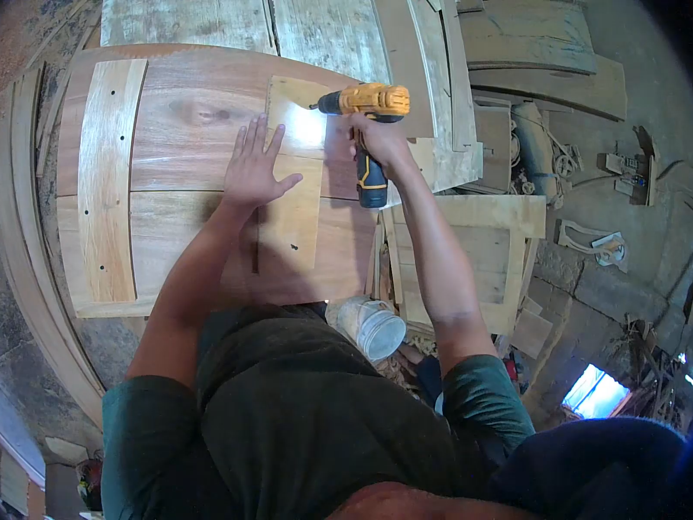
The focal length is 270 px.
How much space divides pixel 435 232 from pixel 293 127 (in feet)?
1.07

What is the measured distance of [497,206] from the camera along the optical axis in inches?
50.95

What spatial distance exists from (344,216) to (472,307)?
1.227ft

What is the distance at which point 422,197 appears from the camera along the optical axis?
362mm

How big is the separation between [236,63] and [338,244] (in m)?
0.47

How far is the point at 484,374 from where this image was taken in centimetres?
27.4

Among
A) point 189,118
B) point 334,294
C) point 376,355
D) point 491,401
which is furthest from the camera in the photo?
point 376,355

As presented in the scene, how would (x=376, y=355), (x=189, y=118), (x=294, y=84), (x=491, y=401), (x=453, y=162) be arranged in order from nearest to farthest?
(x=491, y=401), (x=189, y=118), (x=294, y=84), (x=453, y=162), (x=376, y=355)

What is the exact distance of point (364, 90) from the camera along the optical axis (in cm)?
33.7

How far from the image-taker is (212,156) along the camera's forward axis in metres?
0.41

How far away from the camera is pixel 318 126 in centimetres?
49.4

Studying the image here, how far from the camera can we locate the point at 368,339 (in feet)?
5.34

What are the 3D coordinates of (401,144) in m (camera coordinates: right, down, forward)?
(0.083, -0.167, 0.356)

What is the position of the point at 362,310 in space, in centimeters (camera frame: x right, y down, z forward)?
(10.6, 32.9, 172.2)

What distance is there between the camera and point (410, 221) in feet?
1.26

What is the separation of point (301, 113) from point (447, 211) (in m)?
1.18

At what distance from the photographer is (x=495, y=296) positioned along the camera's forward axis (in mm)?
1540

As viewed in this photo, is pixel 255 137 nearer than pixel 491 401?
No

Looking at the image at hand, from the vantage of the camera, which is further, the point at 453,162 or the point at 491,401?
the point at 453,162

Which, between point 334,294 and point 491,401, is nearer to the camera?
point 491,401

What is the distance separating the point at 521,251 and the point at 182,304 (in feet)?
5.32

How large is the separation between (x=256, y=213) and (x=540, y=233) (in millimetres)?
1465

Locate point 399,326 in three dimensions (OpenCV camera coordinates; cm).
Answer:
(36.1, 44.7, 173.1)
